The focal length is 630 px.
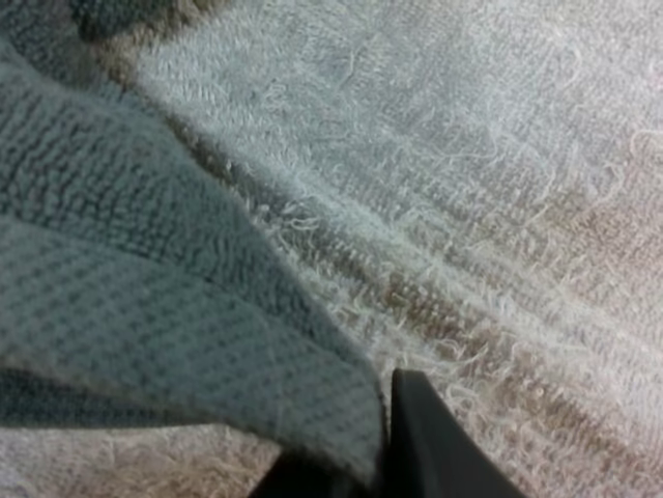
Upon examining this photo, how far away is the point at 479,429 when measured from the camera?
7.14 inches

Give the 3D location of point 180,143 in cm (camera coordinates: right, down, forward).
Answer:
(-4.4, -3.2, 17.5)

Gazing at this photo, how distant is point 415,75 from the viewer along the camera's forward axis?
7.24 inches

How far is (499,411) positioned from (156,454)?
0.10 m

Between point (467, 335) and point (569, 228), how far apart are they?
0.04 meters

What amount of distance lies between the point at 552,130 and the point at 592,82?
19 millimetres

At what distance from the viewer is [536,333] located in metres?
0.18

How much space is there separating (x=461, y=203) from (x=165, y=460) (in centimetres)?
11.0

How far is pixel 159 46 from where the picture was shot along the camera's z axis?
18.6cm

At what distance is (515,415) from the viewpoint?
182 mm

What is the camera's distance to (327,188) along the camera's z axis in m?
0.18

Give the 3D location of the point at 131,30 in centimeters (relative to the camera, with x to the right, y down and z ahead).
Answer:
(-6.4, -7.0, 19.5)

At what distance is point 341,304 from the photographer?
0.585ft

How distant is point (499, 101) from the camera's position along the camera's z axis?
0.610ft

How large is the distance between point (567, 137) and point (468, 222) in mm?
39

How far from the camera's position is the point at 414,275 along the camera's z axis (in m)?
0.18

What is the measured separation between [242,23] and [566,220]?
0.11 metres

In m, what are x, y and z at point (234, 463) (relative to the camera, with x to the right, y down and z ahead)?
(-0.030, 0.059, 0.184)
